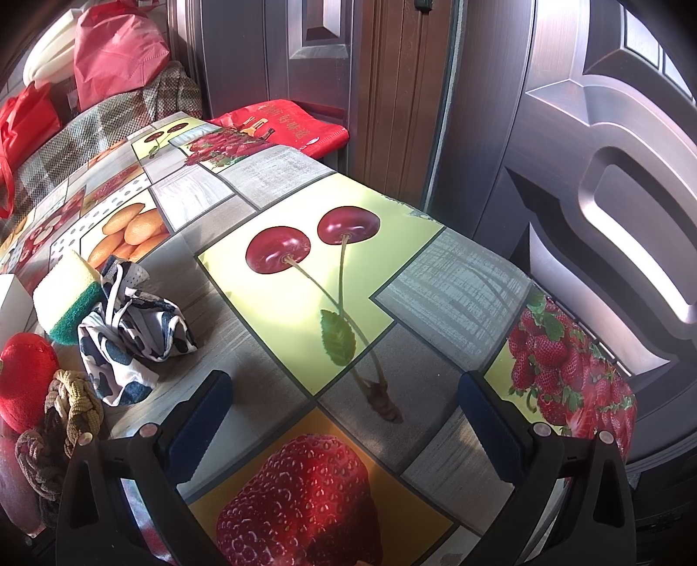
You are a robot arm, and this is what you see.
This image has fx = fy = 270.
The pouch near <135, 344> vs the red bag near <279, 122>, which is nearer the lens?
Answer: The pouch
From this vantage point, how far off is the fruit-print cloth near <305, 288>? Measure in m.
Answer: 0.138 m
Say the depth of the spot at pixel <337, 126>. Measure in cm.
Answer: 47.7 cm
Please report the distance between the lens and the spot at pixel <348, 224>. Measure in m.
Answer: 0.166 m
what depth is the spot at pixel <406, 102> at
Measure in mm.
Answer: 232 mm
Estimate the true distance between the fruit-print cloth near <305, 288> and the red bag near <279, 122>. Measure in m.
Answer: 0.559 m
